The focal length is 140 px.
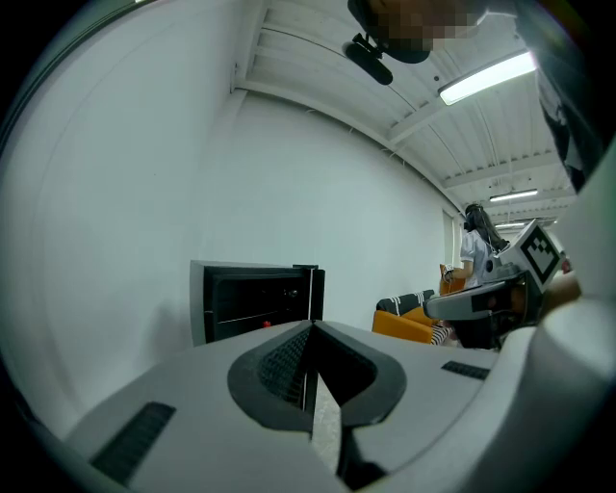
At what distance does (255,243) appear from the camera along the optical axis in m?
1.081

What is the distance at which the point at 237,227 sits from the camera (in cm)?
102.6

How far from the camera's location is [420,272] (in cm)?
200.8

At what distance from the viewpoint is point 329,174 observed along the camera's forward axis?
4.548 feet

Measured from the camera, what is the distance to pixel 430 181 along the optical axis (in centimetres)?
226.8

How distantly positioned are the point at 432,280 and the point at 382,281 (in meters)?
1.565

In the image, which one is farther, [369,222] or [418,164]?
[418,164]

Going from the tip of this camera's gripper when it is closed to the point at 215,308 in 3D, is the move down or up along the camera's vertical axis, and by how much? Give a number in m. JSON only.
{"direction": "down", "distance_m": 0.098}

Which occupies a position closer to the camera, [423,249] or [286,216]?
[286,216]

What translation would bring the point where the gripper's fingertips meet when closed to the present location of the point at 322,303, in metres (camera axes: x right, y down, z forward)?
(0.041, 0.169, 0.432)

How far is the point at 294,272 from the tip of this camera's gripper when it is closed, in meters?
0.423

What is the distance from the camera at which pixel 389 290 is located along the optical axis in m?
1.674

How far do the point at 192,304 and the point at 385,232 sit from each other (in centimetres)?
189.3

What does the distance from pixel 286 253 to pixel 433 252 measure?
2.734m

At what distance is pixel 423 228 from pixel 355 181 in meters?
1.607

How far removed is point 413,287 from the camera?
6.286 feet

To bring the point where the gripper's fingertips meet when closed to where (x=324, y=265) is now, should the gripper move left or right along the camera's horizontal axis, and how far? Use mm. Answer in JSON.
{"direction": "right", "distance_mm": 126}

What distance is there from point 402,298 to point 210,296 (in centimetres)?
210.5

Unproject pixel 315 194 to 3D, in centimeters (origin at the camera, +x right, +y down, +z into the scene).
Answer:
(4.7, -49.2, 131.1)

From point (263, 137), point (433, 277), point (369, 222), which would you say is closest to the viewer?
point (263, 137)

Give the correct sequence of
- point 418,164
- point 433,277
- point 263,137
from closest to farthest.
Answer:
point 263,137 → point 418,164 → point 433,277

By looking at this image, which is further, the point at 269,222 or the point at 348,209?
the point at 348,209

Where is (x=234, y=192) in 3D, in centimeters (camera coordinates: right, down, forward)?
(-59.2, -42.7, 102.2)

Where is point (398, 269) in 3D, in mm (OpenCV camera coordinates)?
(1189, 302, 1764)

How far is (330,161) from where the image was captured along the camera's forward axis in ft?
4.604

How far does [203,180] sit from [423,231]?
297.2 centimetres

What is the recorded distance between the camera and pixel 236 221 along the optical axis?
1024mm
